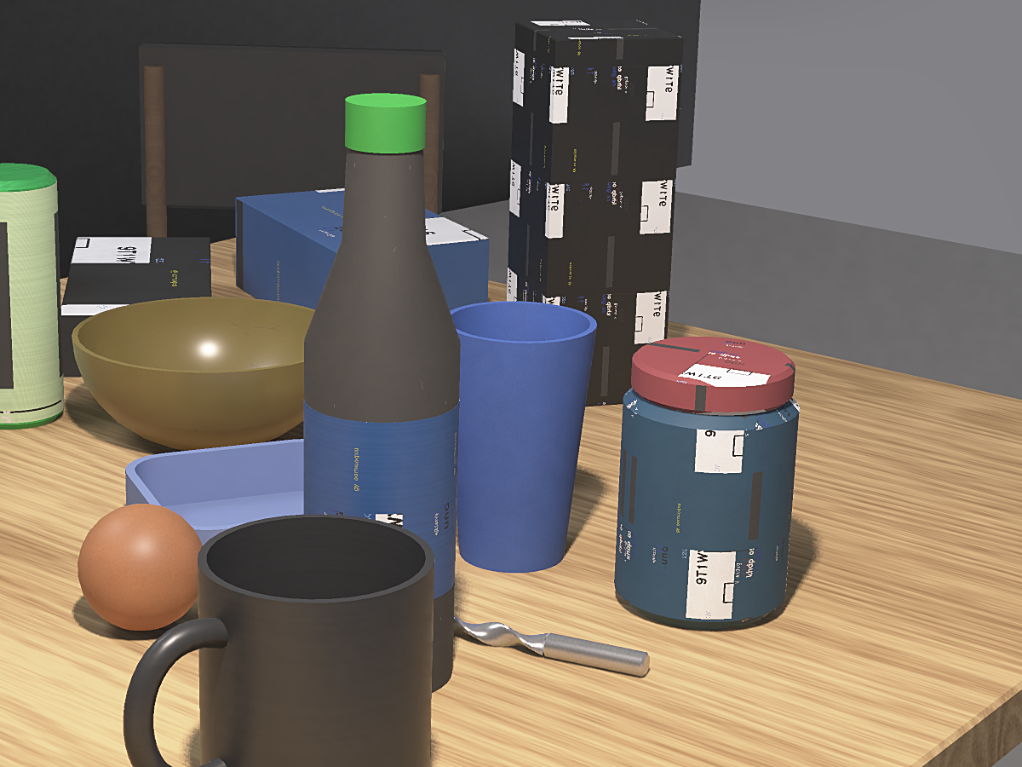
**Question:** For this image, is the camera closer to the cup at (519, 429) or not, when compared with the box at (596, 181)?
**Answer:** yes

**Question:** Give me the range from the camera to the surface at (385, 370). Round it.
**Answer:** 79 cm

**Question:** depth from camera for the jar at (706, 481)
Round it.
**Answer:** 88 cm

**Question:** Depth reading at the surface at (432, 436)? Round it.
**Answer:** 81 cm

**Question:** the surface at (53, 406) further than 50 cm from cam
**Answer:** yes

